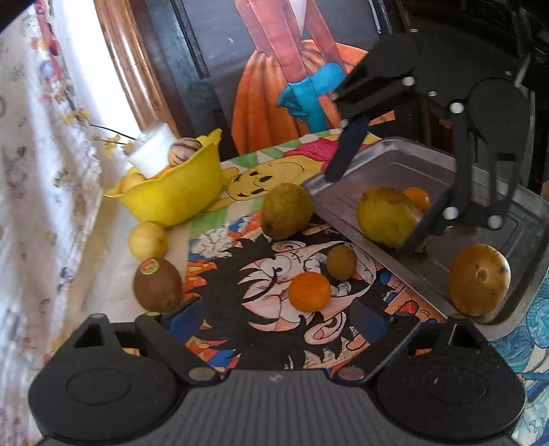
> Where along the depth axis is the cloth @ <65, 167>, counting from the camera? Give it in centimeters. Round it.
~24 cm
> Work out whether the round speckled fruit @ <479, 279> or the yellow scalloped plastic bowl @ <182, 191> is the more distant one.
the yellow scalloped plastic bowl
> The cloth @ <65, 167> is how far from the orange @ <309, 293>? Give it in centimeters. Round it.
~33 cm
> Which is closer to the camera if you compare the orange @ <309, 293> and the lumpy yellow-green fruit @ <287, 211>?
the orange
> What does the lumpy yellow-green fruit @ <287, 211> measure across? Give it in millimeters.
~52 mm
